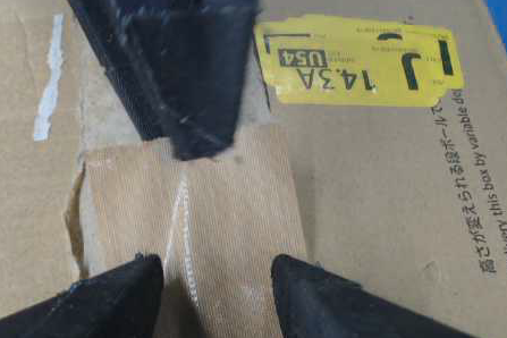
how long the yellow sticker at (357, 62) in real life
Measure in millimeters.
Roughly 57 mm

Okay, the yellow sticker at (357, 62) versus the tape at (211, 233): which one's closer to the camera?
The tape

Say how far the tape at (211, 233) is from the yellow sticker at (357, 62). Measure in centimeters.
Roughly 7.9 cm

